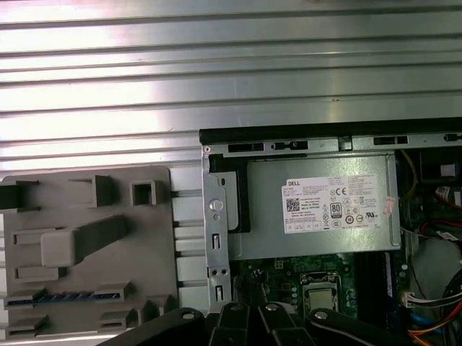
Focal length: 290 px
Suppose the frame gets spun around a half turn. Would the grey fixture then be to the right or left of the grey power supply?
right
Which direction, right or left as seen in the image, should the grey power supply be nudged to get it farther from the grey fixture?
right
